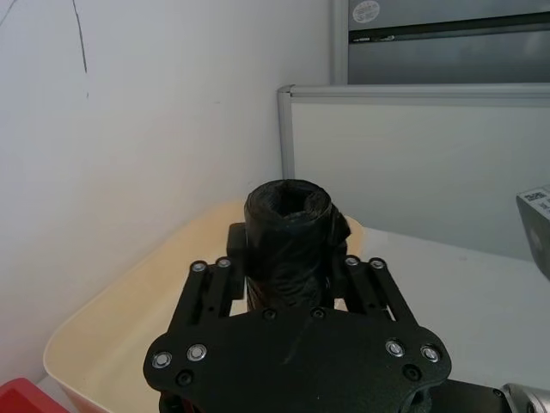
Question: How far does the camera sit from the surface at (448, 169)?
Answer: 57.5cm

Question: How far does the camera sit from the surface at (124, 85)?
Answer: 39.4cm

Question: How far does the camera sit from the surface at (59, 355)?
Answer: 35.4cm

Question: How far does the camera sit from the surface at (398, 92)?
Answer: 54.5cm

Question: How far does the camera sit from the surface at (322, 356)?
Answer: 10.2cm

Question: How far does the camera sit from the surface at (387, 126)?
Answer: 58.9cm

